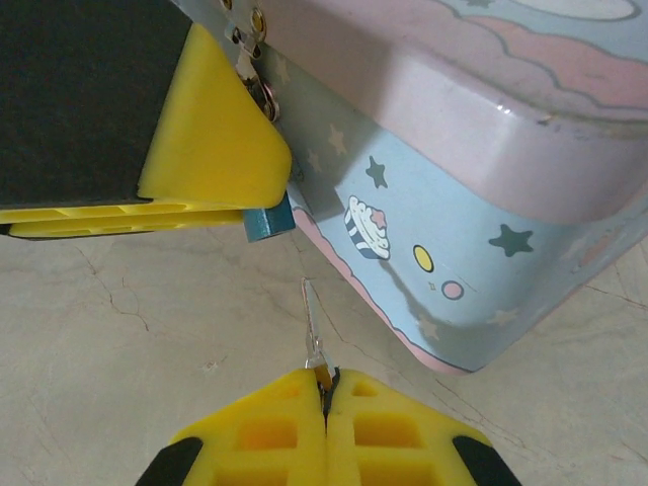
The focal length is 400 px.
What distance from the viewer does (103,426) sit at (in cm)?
15.8

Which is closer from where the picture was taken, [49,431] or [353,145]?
[353,145]

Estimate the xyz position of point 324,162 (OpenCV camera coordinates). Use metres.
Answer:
(0.001, -0.020, 0.098)

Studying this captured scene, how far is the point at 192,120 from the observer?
70 mm

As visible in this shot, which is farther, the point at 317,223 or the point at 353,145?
the point at 317,223

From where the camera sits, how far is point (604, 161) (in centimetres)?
5.1

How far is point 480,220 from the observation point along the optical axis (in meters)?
0.066

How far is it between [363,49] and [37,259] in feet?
0.737

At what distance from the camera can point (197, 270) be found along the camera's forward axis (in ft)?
0.608

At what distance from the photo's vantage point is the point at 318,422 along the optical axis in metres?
0.068

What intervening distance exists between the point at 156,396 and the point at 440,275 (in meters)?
0.131

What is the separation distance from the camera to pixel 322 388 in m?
0.083

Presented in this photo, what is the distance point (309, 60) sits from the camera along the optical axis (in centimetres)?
8.3

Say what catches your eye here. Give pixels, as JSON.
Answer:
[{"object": "key", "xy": [314, 324]}]

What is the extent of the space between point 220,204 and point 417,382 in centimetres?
9.5

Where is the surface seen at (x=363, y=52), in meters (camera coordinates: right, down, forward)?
(0.008, -0.033, 0.068)

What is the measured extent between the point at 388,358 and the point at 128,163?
111 millimetres
